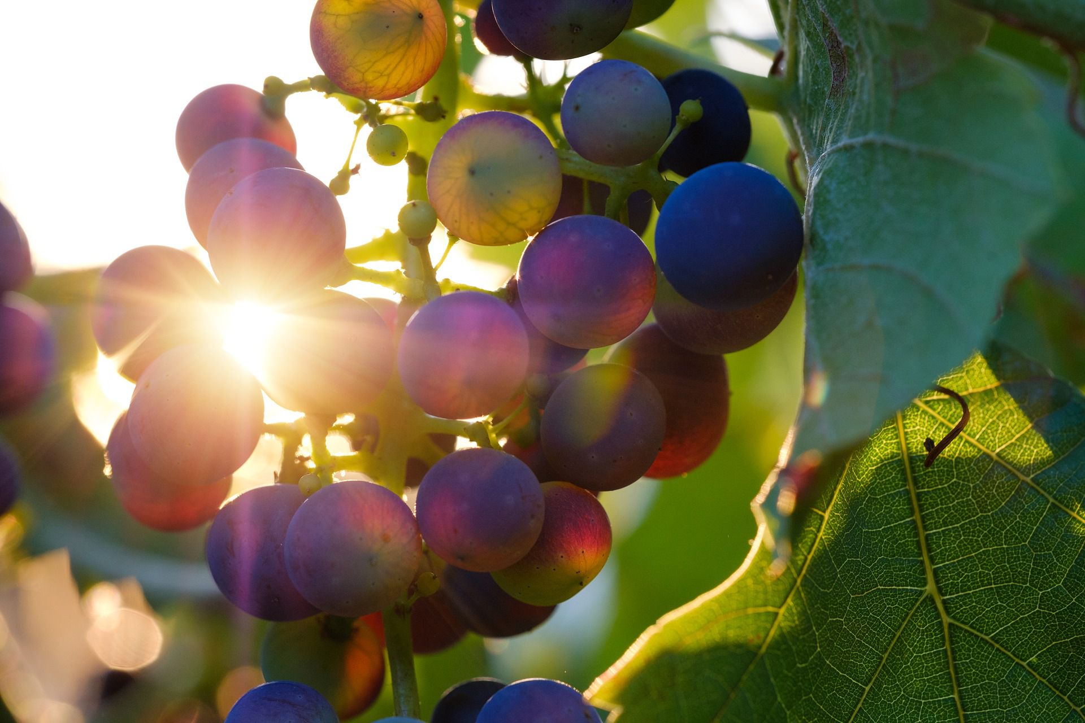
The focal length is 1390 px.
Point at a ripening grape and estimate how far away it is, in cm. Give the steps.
Pixel: (729, 236)
Endpoints: (671, 283), (786, 191)
Span in the image = √((786 - 671)² + (283 - 191)²) = 147 px
True span ≈ 1.4 cm
Distance from the camera = focal length × true span / span in the image = 1390 × 1.4 / 147 = 13.2 cm
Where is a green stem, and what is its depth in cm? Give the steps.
Pixel: (685, 59)
Endpoints: (607, 46), (785, 95)
Span in the image = √((785 - 607)² + (95 - 46)²) = 185 px
True span ≈ 2.2 cm
Distance from the camera = focal length × true span / span in the image = 1390 × 2.2 / 185 = 16.5 cm
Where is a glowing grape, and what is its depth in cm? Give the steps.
Pixel: (494, 179)
Endpoints: (482, 245), (507, 113)
Span in the image = √((507 - 482)² + (245 - 113)²) = 134 px
True span ≈ 1.3 cm
Distance from the camera = focal length × true span / span in the image = 1390 × 1.3 / 134 = 13.5 cm
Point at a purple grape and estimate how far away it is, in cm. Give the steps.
Pixel: (680, 397)
Endpoints: (653, 324), (703, 462)
Span in the image = √((703 - 653)² + (462 - 324)²) = 147 px
True span ≈ 1.7 cm
Distance from the camera = focal length × true span / span in the image = 1390 × 1.7 / 147 = 16.1 cm
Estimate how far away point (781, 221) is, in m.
0.129
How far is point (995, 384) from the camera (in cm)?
14.7
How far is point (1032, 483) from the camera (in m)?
0.147
